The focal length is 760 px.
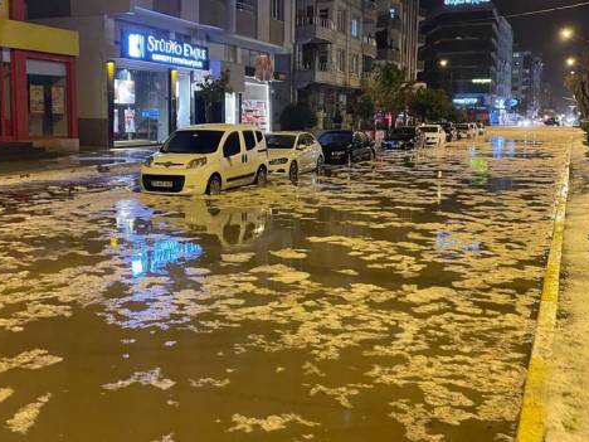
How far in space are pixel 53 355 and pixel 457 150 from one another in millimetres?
44058

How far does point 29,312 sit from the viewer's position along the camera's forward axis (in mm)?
7575

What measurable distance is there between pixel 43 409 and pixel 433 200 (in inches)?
576

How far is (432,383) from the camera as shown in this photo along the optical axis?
231 inches

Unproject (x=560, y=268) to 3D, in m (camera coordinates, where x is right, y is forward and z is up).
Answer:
(3.51, 10.15, -0.63)

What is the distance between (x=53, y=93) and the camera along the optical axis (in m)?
32.8

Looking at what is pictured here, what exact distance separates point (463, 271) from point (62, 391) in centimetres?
606

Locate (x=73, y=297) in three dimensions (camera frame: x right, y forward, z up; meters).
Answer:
(-2.42, 8.22, -0.84)

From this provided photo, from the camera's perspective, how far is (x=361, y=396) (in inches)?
219

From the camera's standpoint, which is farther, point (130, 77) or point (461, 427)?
point (130, 77)

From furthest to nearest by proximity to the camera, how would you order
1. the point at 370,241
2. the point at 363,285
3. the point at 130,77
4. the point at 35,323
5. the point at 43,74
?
the point at 130,77
the point at 43,74
the point at 370,241
the point at 363,285
the point at 35,323

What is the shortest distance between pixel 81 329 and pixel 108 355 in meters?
0.85

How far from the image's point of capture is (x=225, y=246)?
11659 mm

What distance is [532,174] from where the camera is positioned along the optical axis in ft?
93.7

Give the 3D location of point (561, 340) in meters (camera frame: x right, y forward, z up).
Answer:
(2.35, 6.74, -1.05)

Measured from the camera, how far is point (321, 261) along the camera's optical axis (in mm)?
10581

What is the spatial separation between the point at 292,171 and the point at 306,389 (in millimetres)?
18937

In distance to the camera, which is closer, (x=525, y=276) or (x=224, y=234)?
(x=525, y=276)

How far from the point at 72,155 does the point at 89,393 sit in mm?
27534

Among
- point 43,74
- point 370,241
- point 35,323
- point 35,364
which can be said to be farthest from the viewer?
point 43,74

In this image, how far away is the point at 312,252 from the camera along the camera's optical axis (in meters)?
11.3

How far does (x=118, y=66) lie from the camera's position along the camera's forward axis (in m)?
38.4

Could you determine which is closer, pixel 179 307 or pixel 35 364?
pixel 35 364
